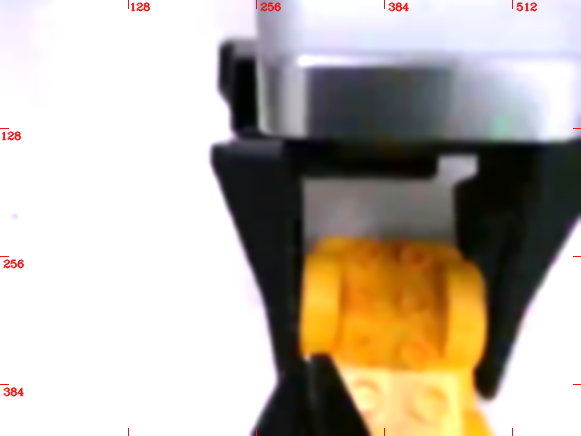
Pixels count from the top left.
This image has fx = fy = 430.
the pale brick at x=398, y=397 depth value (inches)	4.3
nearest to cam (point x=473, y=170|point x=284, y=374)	point x=284, y=374
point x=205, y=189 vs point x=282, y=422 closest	point x=282, y=422
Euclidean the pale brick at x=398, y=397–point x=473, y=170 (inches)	4.6
